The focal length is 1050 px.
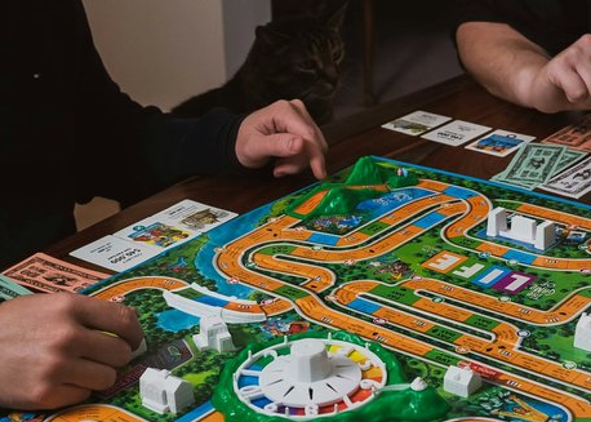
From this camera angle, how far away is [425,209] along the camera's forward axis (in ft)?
4.62

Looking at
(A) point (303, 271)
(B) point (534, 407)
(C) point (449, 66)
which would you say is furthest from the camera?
(C) point (449, 66)

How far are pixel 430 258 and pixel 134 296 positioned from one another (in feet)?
1.15

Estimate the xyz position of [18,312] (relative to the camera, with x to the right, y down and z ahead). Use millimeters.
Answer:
(-273, 100, 1085)

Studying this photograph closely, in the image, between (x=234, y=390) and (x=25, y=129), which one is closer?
(x=234, y=390)

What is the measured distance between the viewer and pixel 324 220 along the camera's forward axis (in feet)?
4.60

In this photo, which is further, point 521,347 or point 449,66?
point 449,66

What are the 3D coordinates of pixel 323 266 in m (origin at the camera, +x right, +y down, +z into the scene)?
(0.03, 0.07, 1.28)

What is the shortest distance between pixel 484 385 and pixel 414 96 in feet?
2.99

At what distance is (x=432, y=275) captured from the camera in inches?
48.6

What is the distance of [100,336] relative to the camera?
1061mm

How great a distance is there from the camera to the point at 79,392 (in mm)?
1051

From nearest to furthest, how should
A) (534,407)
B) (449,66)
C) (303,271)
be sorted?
1. (534,407)
2. (303,271)
3. (449,66)

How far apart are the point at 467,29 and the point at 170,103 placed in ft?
6.59

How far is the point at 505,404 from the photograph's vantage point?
986 mm

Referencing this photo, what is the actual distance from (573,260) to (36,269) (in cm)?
65

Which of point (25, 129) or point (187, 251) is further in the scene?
point (25, 129)

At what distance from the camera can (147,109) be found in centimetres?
187

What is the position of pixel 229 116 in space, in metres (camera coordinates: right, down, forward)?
(-0.10, -0.15, 1.64)

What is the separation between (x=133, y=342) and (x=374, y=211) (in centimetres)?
43

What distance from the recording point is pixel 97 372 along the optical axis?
1.05 metres

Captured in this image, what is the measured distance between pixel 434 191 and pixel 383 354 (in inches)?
17.6

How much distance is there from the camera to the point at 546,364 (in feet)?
3.42
